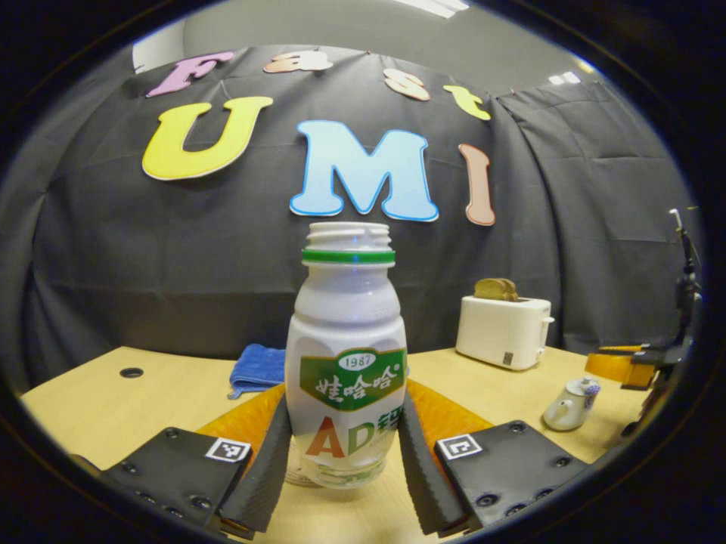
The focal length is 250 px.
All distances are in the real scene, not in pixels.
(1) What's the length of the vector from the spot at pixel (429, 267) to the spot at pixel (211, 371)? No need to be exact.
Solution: Best guess: 506 mm.
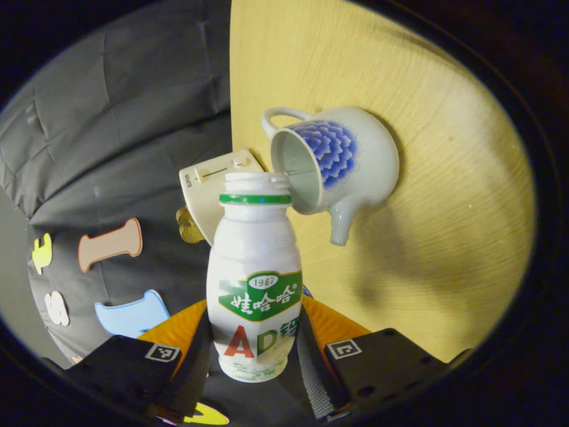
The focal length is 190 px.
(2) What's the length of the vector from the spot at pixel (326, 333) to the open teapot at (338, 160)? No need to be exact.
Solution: Best guess: 94 mm.
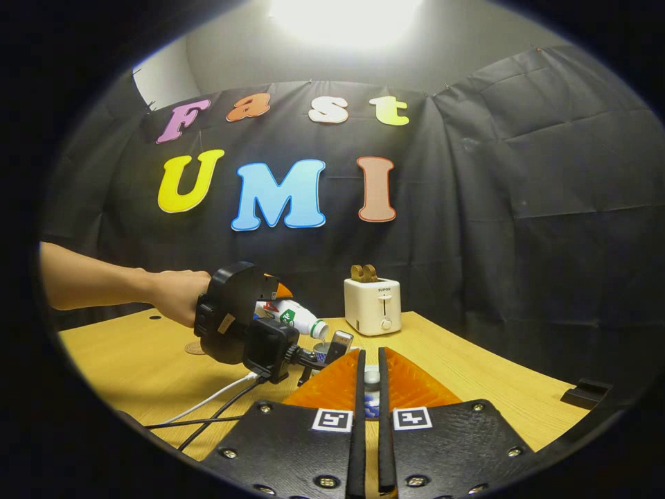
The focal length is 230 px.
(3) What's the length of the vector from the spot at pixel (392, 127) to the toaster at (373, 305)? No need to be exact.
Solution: Best guess: 932 mm.
